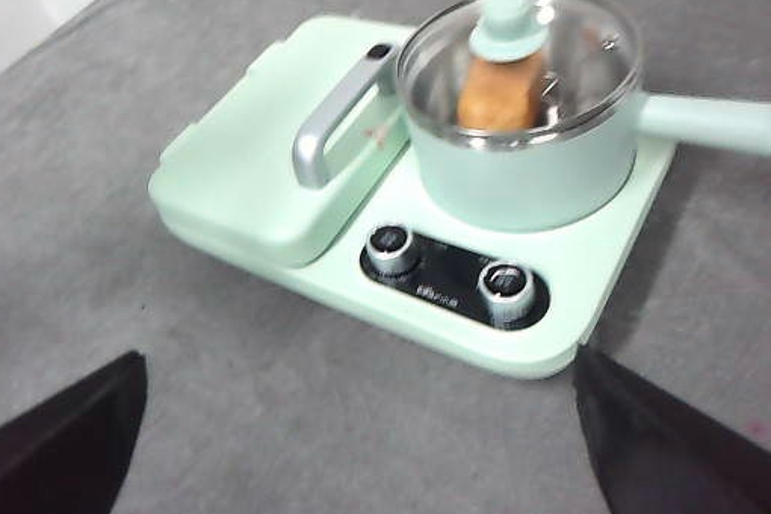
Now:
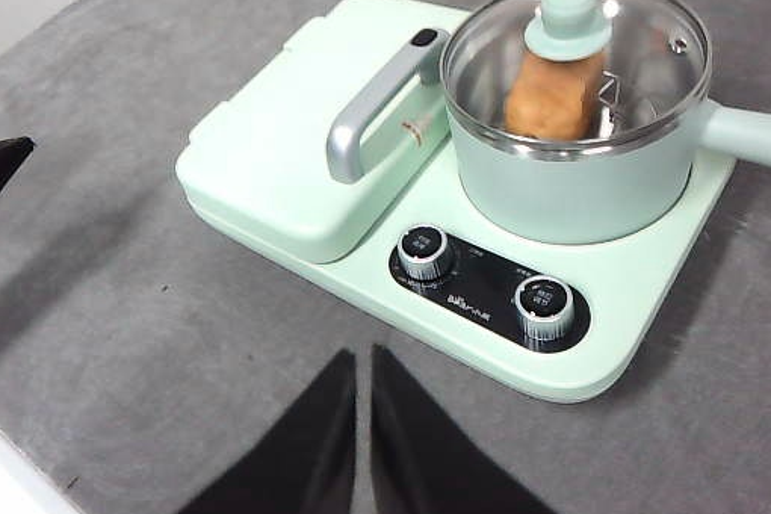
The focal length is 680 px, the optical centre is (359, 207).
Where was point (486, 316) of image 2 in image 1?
[453, 303]
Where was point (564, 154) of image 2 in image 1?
[514, 145]
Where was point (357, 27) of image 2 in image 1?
[317, 48]
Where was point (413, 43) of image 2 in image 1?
[368, 56]
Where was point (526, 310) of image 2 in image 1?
[490, 293]
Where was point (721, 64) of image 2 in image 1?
[655, 62]
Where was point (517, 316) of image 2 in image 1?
[482, 300]
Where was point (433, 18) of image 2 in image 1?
[386, 36]
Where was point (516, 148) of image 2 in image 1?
[470, 143]
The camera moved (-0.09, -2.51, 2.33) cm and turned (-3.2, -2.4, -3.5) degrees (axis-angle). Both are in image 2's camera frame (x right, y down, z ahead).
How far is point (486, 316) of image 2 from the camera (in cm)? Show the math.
Match in image 1: (453, 303)
Lens distortion: small
Without the rotation = (453, 303) rotated by (3.2, 2.4, 3.5) degrees = (477, 271)
Shift in y = 271 − 316 = -45 px
Pixels from centre = 271 − 207 = 64 px
Depth = (focal length × move down − pixels from centre × move ahead) ÷ shift = (680 × (-2.51) − 64 × 2.33) ÷ (-45) = (-1706.8 − 149.12) ÷ (-45) = -1855.92 ÷ (-45) = 41.2 cm
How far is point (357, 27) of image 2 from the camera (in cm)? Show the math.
Match in image 1: (317, 48)
Lens distortion: small
Without the rotation = (317, 48) rotated by (3.2, 2.4, 3.5) degrees = (356, 6)
Shift in y = 6 − 27 = -21 px
Pixels from centre = 6 − 207 = -201 px
Depth = (focal length × move down − pixels from centre × move ahead) ÷ shift = (680 × (-2.51) − (-201) × 2.33) ÷ (-21) = (-1706.8 − (-468.33)) ÷ (-21) = -1238.47 ÷ (-21) = 59.0 cm
